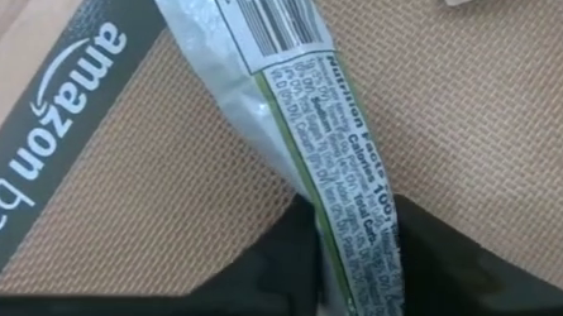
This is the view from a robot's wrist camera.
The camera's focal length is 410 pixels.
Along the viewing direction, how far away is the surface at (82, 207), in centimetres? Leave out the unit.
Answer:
12.1
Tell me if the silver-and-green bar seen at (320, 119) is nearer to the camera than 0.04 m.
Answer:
Nope.
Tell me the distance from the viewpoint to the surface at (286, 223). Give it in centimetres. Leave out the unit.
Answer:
8.8
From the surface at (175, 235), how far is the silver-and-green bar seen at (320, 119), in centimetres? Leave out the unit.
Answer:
5.6
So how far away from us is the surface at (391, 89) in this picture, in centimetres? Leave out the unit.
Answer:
10.8
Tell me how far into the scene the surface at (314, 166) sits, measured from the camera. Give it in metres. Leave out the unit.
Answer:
0.087
